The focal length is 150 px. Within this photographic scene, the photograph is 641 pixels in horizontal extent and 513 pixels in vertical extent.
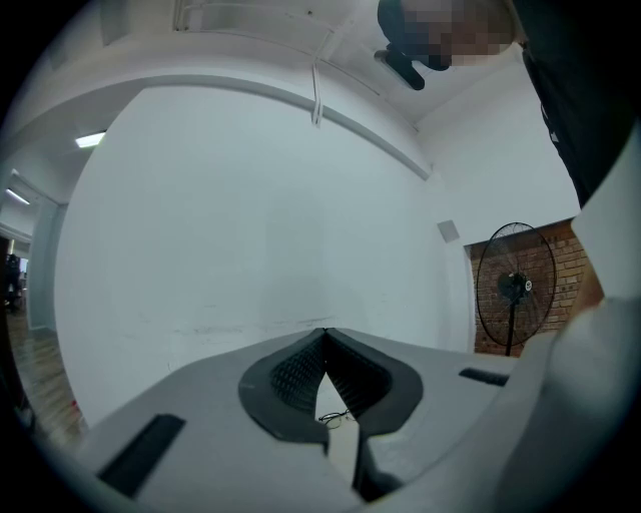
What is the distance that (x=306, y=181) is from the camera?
22.61 inches

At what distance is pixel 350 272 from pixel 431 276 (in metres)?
0.76

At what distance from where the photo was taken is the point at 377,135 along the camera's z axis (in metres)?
0.85

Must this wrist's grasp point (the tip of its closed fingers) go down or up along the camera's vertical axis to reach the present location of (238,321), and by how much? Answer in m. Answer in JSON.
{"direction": "down", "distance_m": 0.136}

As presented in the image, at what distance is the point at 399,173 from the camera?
3.213 ft

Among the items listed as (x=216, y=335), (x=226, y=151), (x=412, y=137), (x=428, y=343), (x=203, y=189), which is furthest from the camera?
(x=412, y=137)

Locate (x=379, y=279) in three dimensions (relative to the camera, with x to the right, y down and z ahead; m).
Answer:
(0.270, 0.111, 0.666)

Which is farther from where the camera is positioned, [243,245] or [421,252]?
[421,252]

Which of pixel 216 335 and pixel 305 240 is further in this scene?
pixel 305 240

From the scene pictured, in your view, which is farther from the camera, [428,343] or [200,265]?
[428,343]

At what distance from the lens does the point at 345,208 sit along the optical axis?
25.32 inches

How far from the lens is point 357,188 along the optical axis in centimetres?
70.8

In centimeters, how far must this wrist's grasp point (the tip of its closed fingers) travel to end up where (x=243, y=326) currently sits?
38.8

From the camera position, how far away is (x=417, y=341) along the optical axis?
74.7 cm

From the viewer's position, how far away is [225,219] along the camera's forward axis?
41.2 centimetres

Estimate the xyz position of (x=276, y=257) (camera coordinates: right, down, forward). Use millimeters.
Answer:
(-139, 7, 469)

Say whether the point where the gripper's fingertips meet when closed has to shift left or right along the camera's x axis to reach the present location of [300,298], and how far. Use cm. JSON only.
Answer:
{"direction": "left", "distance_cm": 7.2}

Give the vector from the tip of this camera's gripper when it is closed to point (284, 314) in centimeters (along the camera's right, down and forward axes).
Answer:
(-11.9, 13.1, 33.6)

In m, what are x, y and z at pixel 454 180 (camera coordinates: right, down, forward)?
(1.321, -0.735, 1.116)

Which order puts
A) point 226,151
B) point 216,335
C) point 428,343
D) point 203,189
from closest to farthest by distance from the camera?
point 216,335, point 203,189, point 226,151, point 428,343

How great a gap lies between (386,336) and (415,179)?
4.113ft

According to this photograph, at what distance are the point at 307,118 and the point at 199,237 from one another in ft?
2.61

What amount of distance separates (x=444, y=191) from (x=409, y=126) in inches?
37.15

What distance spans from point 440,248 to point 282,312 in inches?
53.05

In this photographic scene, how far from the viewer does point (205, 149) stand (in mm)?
398

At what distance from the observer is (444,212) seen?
1149 millimetres

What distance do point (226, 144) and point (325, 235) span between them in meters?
0.52
